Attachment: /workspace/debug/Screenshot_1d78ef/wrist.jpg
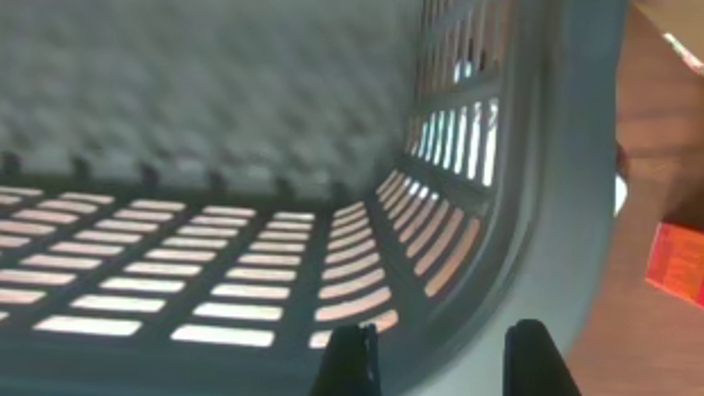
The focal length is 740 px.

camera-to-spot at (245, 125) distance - 16.4 in
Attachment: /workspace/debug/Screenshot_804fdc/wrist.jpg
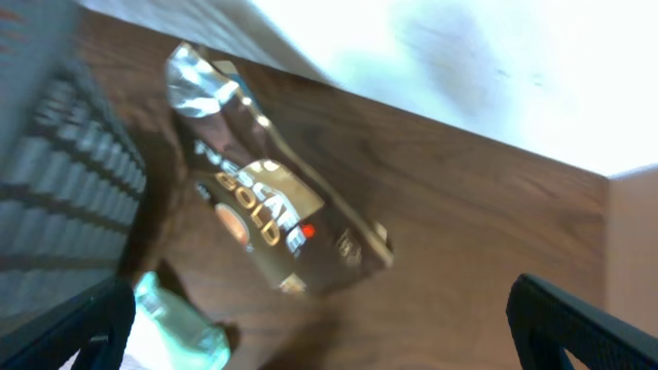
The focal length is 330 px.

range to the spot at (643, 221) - 17.3 in
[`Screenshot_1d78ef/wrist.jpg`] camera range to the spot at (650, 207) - 17.3 in
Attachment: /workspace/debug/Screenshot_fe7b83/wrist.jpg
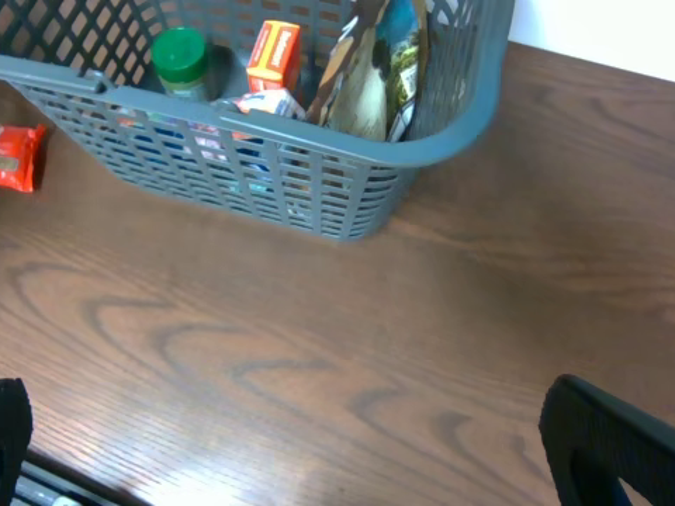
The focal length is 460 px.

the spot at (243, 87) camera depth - 24.0 in
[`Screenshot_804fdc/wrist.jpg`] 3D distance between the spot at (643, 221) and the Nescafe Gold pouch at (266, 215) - 19.5 in
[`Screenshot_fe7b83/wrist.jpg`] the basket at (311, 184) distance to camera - 15.4 in
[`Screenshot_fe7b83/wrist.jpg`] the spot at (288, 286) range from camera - 21.4 in
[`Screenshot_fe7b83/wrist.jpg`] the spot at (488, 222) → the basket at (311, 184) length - 11.3 in
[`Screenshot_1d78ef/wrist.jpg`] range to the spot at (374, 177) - 16.3 in
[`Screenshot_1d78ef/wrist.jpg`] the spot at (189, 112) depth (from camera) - 16.5 in
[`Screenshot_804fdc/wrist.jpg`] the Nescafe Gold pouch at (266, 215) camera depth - 11.4 in
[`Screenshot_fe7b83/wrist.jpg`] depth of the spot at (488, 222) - 23.2 in
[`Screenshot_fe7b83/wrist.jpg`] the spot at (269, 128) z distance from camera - 11.5 in
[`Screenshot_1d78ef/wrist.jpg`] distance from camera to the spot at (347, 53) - 16.2 in
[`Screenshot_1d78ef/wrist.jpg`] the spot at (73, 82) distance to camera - 16.6 in
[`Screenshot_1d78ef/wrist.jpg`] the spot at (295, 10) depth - 16.2 in
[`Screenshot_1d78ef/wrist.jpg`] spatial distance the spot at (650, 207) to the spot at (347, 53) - 8.2 in
